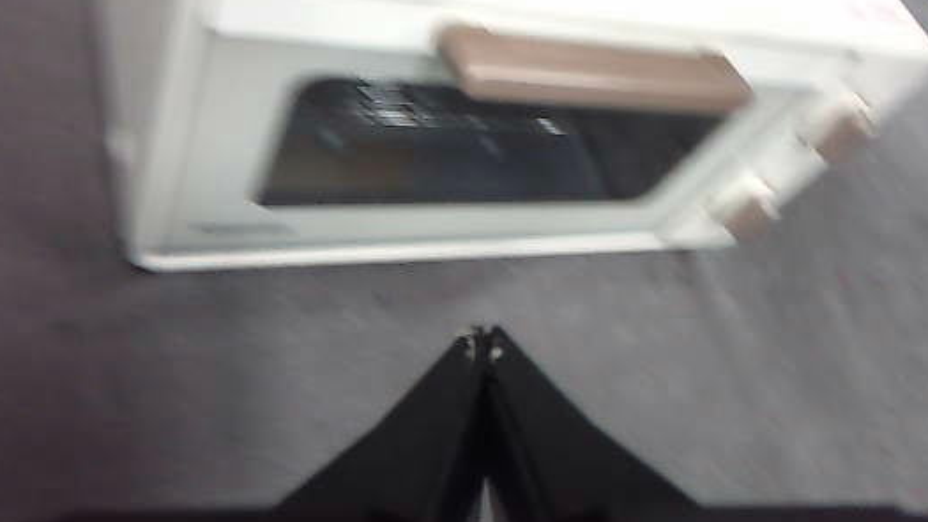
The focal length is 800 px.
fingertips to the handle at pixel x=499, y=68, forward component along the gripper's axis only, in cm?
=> 15.8 cm
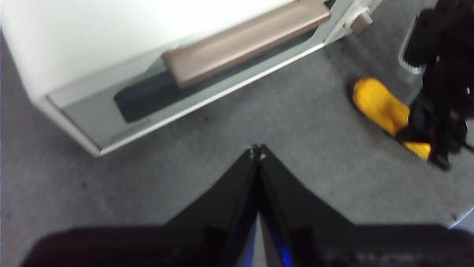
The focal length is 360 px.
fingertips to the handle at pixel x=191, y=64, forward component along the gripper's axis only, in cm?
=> 13.6 cm
